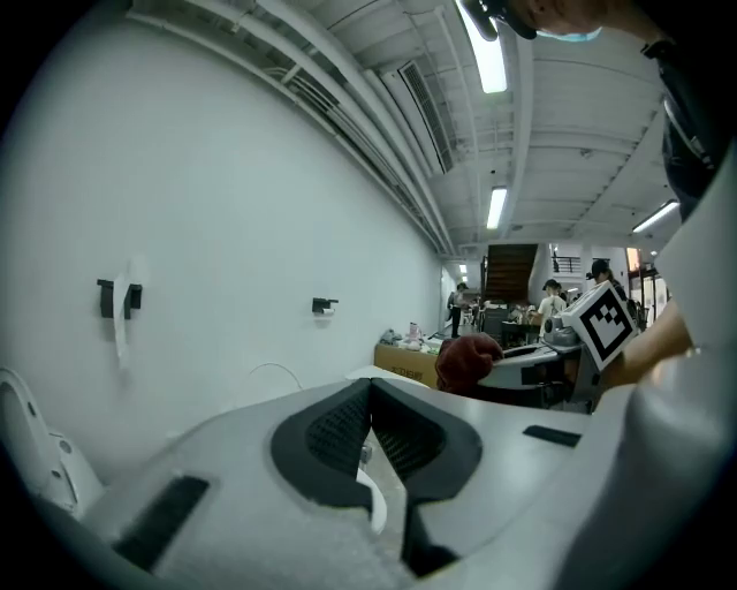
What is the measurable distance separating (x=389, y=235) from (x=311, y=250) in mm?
1272

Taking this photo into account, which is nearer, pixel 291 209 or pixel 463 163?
pixel 291 209

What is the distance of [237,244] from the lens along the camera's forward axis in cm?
75.8

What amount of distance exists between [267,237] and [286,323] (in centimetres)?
52.8

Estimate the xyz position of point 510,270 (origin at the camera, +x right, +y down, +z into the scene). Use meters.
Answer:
(4.004, -0.689, 4.057)

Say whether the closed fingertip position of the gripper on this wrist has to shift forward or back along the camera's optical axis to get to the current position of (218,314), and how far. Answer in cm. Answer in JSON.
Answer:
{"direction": "forward", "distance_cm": 57.9}

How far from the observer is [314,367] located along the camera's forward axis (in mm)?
1210

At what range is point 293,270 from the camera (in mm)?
1054

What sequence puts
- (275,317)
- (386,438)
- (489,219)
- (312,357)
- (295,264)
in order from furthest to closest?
(489,219) > (312,357) > (295,264) > (275,317) > (386,438)

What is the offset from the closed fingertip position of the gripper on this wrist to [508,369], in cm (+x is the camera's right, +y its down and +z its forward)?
(13.8, 2.5, 3.4)

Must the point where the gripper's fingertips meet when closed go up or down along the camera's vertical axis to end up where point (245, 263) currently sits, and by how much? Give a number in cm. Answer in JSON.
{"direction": "up", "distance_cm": 22.0}

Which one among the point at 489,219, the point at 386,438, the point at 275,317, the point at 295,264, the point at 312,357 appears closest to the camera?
the point at 386,438

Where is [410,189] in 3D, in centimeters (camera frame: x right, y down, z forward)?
(52.2, -130.1, 192.2)

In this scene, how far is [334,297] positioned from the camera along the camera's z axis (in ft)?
4.503

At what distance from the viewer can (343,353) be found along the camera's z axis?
1.478 metres

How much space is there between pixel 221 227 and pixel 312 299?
2.342 feet

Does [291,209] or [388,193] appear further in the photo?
[388,193]

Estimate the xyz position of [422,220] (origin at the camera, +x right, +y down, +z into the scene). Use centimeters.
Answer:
(95.4, -131.6, 287.0)

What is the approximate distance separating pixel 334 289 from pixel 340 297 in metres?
0.095

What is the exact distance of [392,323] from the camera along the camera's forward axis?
7.354 ft

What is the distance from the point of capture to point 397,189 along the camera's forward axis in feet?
7.069

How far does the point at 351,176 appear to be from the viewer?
149.5cm

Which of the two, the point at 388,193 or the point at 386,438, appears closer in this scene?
the point at 386,438

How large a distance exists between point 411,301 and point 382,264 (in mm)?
1068

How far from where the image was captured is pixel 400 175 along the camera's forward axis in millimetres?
1690

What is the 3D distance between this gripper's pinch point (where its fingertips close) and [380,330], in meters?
1.926

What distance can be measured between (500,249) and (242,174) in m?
5.039
